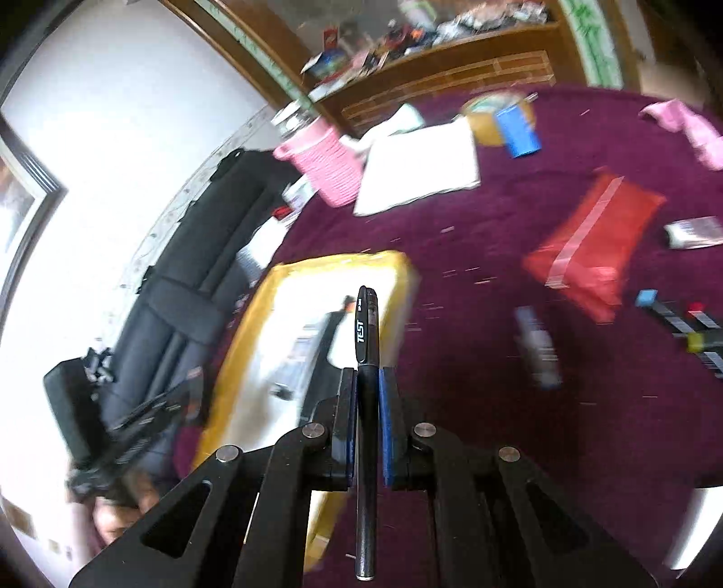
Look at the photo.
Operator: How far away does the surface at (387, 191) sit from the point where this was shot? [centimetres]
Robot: 37 centimetres.
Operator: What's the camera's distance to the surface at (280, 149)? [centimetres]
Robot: 35 centimetres.
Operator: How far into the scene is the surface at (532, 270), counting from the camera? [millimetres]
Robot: 196 millimetres.
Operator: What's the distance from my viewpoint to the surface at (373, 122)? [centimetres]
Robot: 113 centimetres.
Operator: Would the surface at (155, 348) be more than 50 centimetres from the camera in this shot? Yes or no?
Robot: Yes.
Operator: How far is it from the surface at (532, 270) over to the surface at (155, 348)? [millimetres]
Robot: 1264 millimetres.
